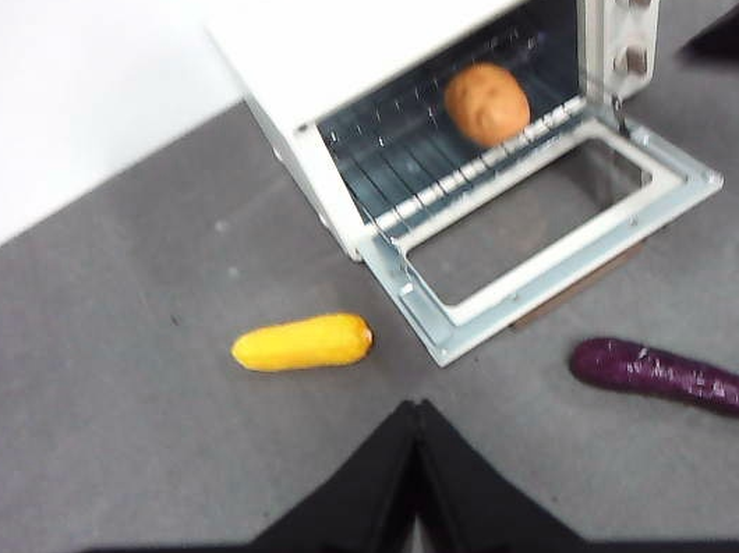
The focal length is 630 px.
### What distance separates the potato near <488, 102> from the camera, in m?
0.575

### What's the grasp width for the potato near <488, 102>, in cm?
6.7

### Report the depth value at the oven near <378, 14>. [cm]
50.5

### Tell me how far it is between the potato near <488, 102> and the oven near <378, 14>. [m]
0.128

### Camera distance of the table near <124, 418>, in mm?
606

